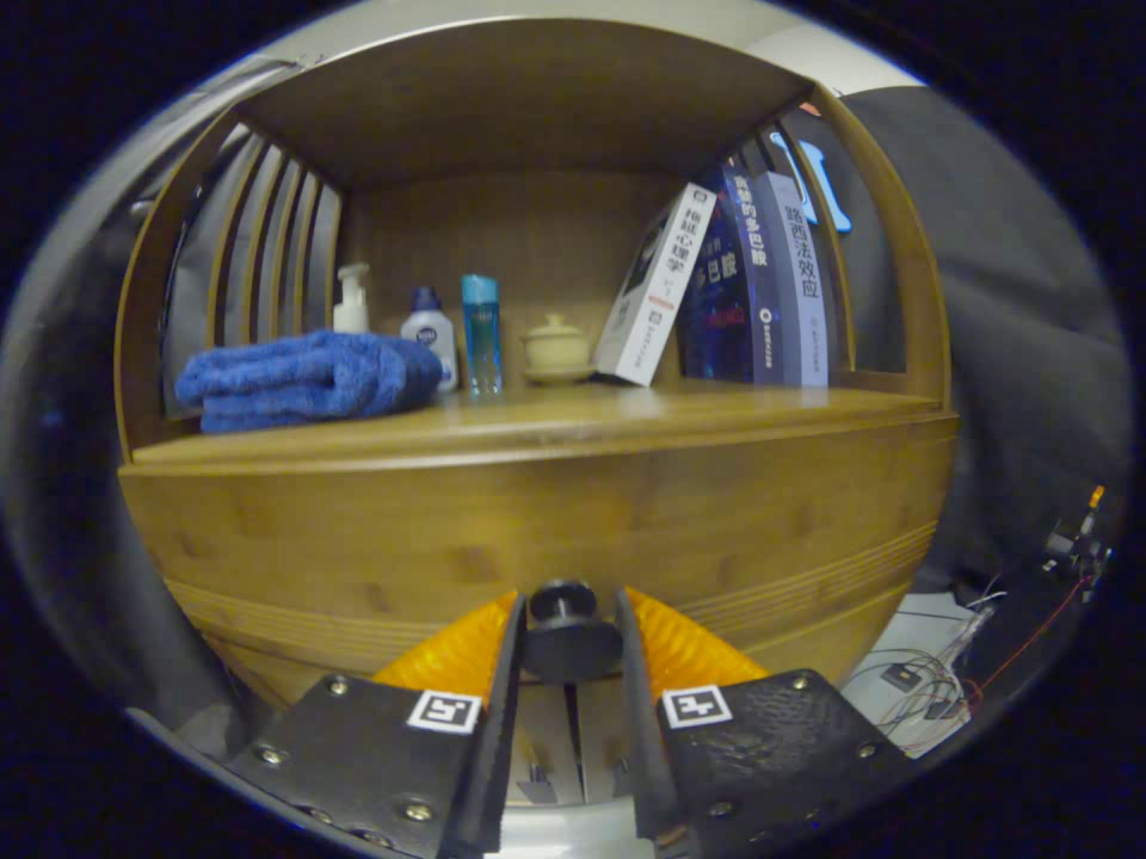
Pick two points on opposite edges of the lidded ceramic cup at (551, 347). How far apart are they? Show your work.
True span ≈ 6.6 cm
Endpoints: (525, 350), (589, 345)
Span in pixels = √((589 − 525)² + (350 − 345)²) = 64 px
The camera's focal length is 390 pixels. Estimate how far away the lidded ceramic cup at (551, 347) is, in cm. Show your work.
Distance from the camera = focal length × true span ÷ span in pixels = 390 × 6.6 ÷ 64 = 40.2 cm
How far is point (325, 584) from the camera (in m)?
0.134
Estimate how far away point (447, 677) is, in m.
0.082
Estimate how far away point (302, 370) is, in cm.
17.9
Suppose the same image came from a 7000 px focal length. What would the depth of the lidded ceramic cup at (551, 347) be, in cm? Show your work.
Distance from the camera = focal length × true span ÷ span in pixels = 7000 × 6.6 ÷ 64 = 721.9 cm
